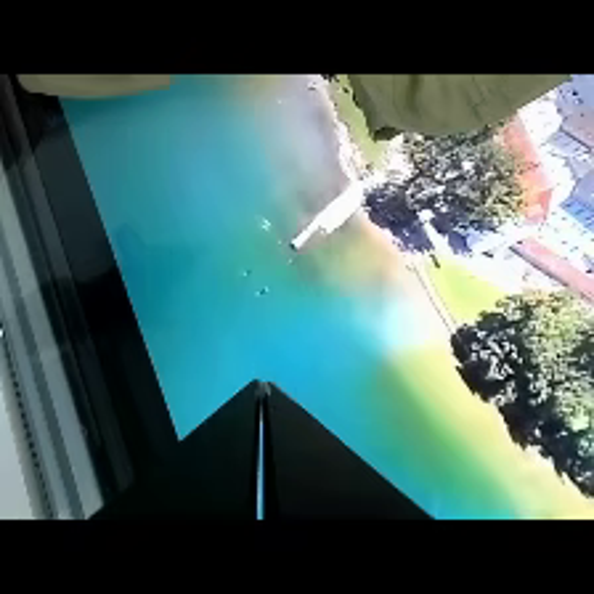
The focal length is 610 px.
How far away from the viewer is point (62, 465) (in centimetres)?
42.2

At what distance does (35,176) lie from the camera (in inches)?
20.19

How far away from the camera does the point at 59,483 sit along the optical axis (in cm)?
41.9

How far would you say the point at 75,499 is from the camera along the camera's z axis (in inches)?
16.25

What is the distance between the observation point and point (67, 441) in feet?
1.406

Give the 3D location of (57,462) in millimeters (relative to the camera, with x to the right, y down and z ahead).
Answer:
(-140, 93, 425)

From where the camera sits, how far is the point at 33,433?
43.5 centimetres

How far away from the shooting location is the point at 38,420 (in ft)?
1.431

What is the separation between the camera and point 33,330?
1.524 ft

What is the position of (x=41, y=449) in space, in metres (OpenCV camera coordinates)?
(-0.153, 0.085, 0.430)

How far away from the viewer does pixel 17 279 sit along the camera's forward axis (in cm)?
48.8
